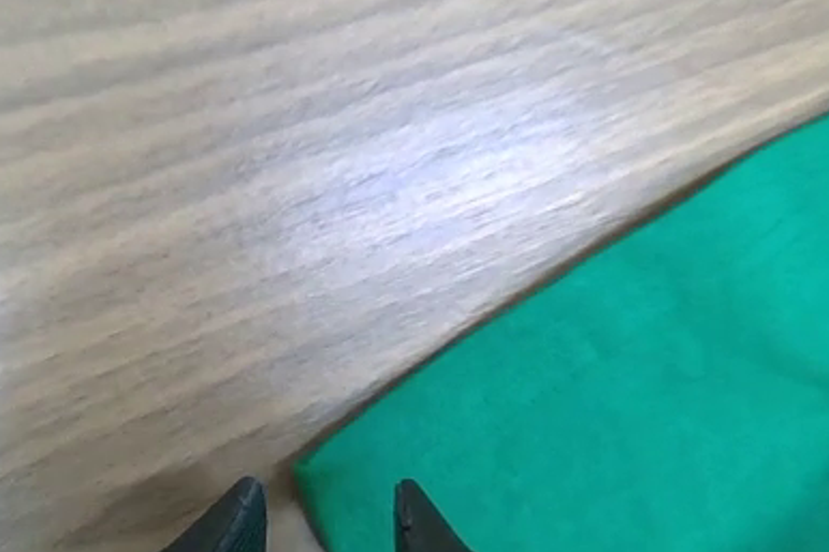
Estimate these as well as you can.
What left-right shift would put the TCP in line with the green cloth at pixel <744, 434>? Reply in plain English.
The TCP must translate sideways to align with the green cloth at pixel <744, 434>, by 9.8 centimeters to the right.
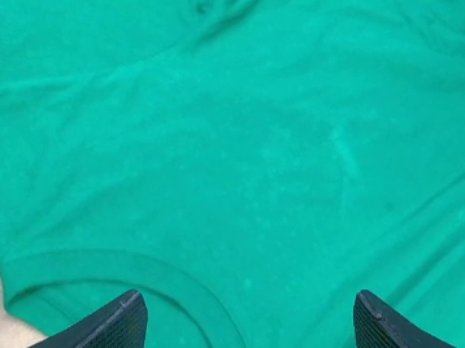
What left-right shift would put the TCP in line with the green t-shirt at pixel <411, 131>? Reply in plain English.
The TCP must translate sideways to align with the green t-shirt at pixel <411, 131>, by 12.6 centimeters to the right.
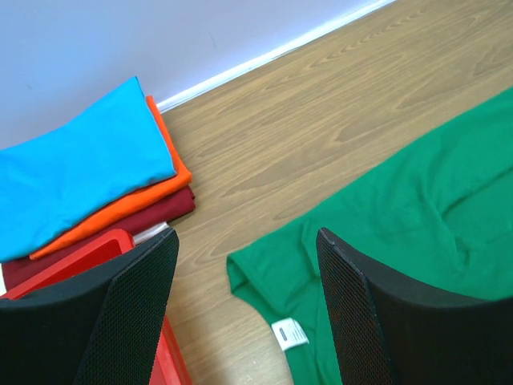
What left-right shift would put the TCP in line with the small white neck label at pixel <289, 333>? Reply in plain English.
The TCP must translate sideways to align with the small white neck label at pixel <289, 333>, by 4.1 centimeters to the right.
